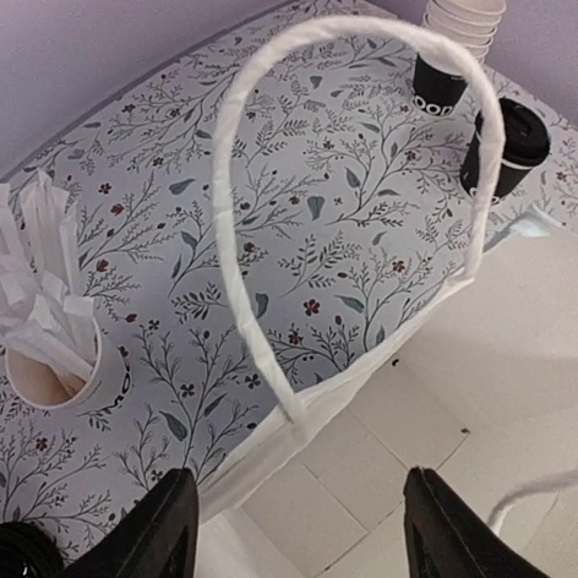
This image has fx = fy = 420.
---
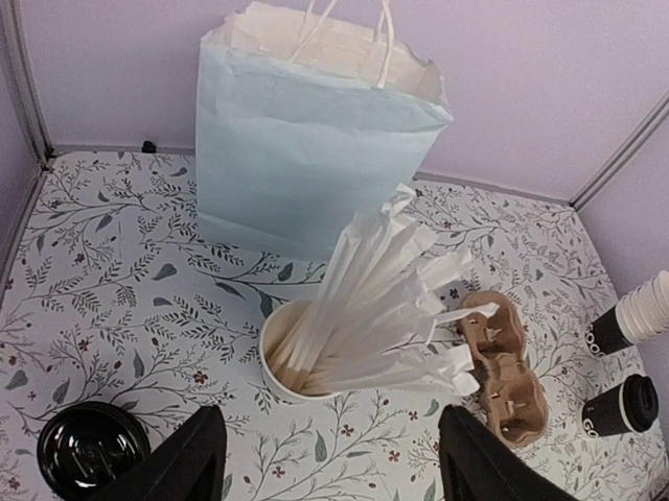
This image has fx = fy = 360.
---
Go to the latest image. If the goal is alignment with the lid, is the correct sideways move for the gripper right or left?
left
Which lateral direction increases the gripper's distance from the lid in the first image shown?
left
